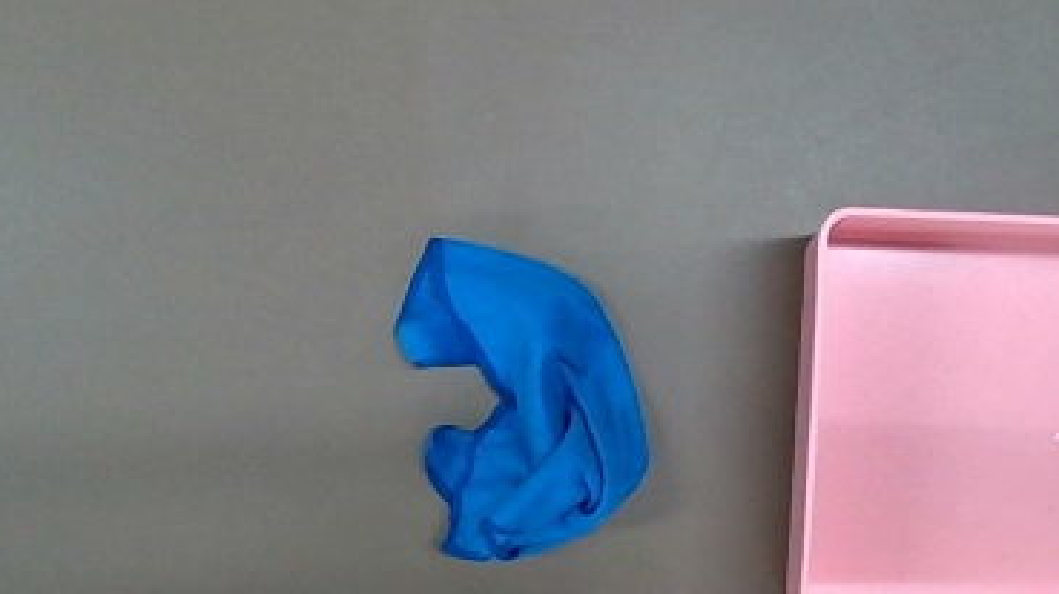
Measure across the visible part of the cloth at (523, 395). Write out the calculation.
Actual size ≈ 16.7 cm
Edge pixels: (491, 247), (556, 544)
Apparent size = sqrt((556 - 491)^2 + (544 - 247)^2) = 304 px
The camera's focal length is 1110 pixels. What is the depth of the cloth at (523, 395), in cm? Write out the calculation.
Distance = focal length * actual size / apparent size = 1110 * 16.7 / 304 = 61.0 cm
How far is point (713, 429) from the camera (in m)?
0.630
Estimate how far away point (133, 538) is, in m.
0.639
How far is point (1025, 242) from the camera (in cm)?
60.8
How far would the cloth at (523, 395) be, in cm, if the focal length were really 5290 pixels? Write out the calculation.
Distance = focal length * actual size / apparent size = 5290 * 16.7 / 304 = 290.6 cm
